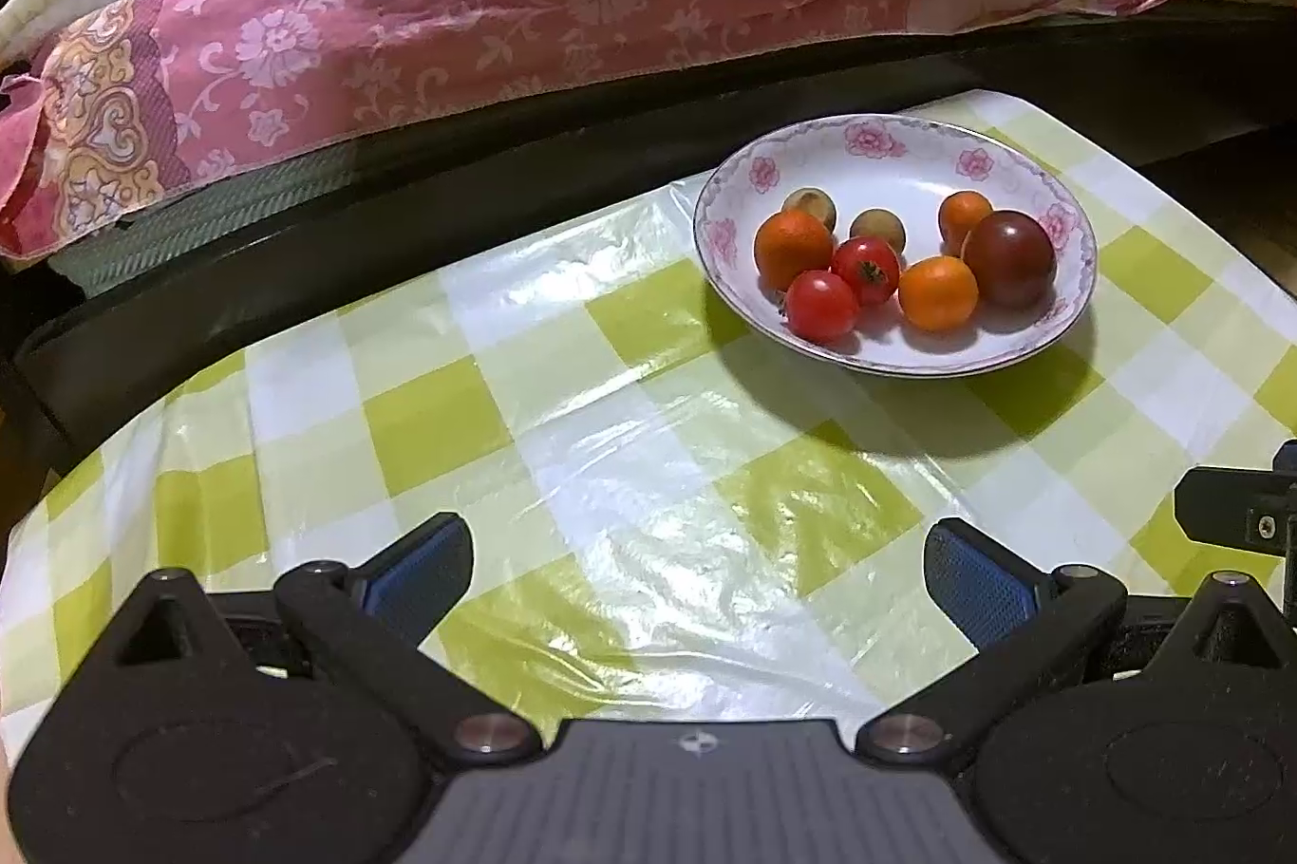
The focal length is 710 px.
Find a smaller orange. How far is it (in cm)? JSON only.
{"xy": [936, 292], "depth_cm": 27.2}
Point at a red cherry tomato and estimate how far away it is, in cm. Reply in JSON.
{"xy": [820, 305], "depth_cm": 27.2}
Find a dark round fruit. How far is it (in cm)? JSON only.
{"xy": [1010, 253], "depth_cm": 26.7}
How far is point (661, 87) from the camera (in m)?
0.35
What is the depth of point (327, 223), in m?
0.31
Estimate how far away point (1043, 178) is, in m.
0.31
